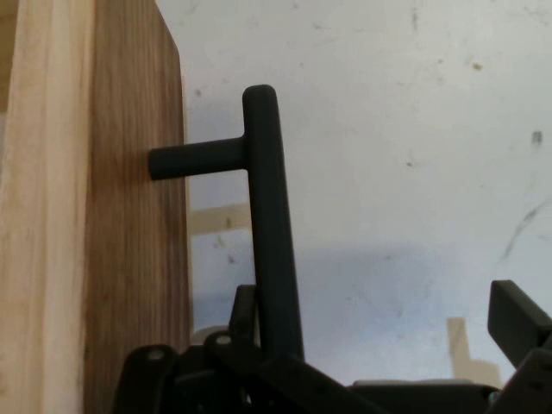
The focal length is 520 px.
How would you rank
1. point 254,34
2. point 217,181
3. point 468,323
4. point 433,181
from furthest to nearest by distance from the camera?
1. point 254,34
2. point 217,181
3. point 433,181
4. point 468,323

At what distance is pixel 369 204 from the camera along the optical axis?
0.873ft

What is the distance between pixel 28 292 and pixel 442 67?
24.0cm

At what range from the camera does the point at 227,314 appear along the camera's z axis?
10.16 inches

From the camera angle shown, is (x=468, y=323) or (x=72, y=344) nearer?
(x=72, y=344)

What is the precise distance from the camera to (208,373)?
0.12 meters

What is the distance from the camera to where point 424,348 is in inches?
9.36

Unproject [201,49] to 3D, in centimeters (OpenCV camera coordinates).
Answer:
(-4.6, -9.6, 32.0)

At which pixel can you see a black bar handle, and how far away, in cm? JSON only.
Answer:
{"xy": [267, 234], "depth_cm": 17.9}

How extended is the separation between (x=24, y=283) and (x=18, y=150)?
37 millimetres

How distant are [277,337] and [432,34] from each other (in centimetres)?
20.9

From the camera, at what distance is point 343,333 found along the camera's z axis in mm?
246

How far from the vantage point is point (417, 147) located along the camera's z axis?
0.27 metres

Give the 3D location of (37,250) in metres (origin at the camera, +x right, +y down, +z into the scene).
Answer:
(-0.060, 0.011, 0.131)

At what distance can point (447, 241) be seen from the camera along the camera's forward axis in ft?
0.83

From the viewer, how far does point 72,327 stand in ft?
0.42

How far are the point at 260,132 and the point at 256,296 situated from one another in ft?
0.20
